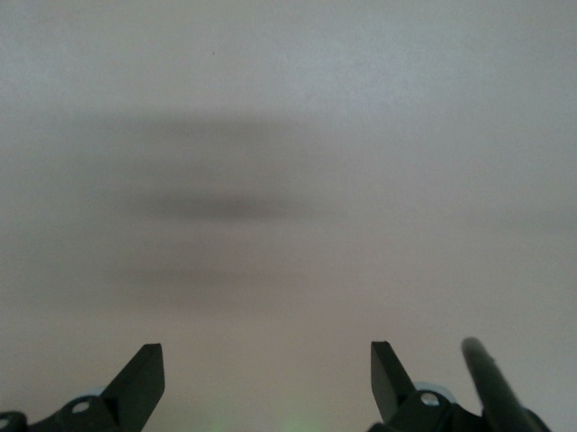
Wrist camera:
Does the camera see point (16, 24) at a greater distance than point (264, 392)? -> No.
Who's farther from the camera here, point (175, 28) or point (57, 306)? -> point (57, 306)
So which is further, point (323, 31) or point (140, 290)? -> point (140, 290)
Give me the depth of point (125, 174). Report lengths in cm. -> 49.1
Between point (57, 306) and point (175, 28), how far is it? Report lengths in cm. -> 45.9
